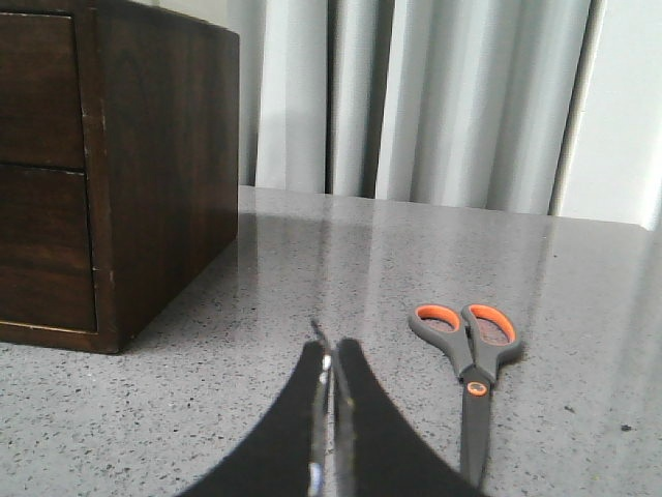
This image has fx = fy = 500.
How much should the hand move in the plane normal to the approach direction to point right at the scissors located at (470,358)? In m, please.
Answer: Go 0.088 m to the right and 0.115 m down.
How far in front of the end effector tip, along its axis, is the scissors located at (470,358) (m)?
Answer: 0.176 m along the approach axis.
